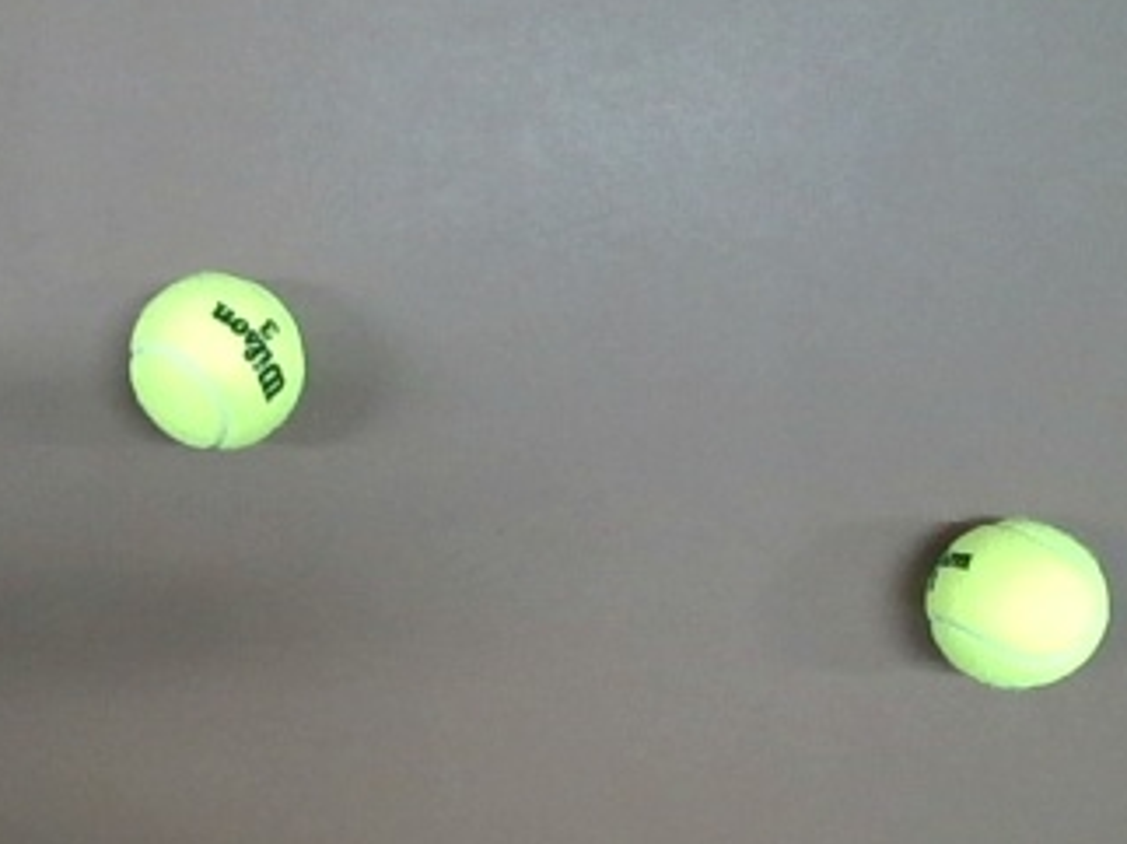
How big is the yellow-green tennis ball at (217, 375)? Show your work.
True span ≈ 6.5 cm
Edges: (217, 274), (217, 446)
Span in the image = 446 - 274 = 172 px
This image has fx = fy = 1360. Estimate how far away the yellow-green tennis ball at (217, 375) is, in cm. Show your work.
Depth = focal length * true span / span in the image = 1360 * 6.5 / 172 = 51.4 cm
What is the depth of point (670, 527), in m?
0.578
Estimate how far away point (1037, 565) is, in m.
0.527
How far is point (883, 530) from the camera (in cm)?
57.8
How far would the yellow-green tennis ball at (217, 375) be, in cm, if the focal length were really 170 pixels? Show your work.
Depth = focal length * true span / span in the image = 170 * 6.5 / 172 = 6.4 cm
